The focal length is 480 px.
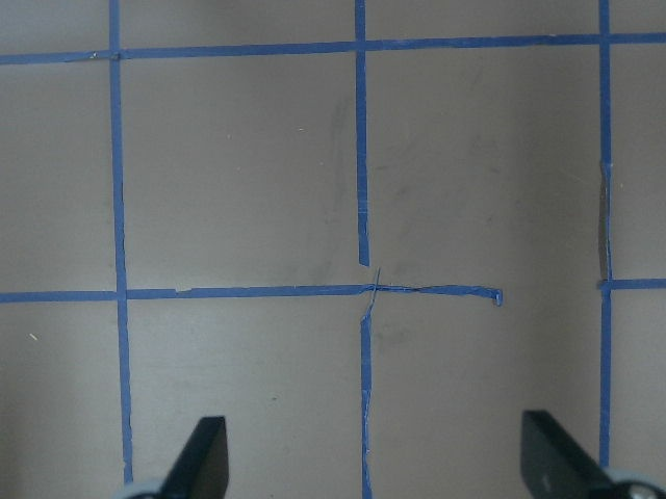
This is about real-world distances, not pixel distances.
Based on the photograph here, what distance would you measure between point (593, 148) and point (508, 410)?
27.1 centimetres

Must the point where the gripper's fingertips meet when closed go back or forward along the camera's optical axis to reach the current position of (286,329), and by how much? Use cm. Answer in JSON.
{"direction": "forward", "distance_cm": 32.4}

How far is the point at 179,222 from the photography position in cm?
48.2

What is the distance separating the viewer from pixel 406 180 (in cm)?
47.3

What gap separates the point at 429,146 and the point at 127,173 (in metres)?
0.299

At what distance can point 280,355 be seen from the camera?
0.485m

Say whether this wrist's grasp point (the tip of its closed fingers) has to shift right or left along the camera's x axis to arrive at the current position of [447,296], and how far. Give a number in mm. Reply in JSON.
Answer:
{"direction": "right", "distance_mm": 100}

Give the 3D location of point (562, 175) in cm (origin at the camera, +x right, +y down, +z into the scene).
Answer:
(22.2, -7.4, 46.9)

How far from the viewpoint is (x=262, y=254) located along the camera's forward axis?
481mm

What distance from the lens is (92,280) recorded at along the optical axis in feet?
1.596

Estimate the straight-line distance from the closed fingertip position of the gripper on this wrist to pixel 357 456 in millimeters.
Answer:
361

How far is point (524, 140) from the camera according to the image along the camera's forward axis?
0.468 metres

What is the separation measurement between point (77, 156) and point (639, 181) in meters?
0.553

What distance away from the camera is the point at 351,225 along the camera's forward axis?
0.477m

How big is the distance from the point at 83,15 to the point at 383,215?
35.6 centimetres

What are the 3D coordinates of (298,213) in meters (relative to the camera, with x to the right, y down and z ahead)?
(-0.036, -0.037, 0.478)

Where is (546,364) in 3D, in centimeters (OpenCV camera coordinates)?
(21.1, 11.2, 47.9)

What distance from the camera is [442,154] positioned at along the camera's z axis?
0.471 m

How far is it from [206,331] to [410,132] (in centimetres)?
28.3

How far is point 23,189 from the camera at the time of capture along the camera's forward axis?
0.484m

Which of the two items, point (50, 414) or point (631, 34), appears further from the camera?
point (50, 414)

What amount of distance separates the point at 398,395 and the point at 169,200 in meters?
0.301

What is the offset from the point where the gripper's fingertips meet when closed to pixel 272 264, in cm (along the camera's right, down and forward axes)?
(-7.4, -4.5, 32.1)
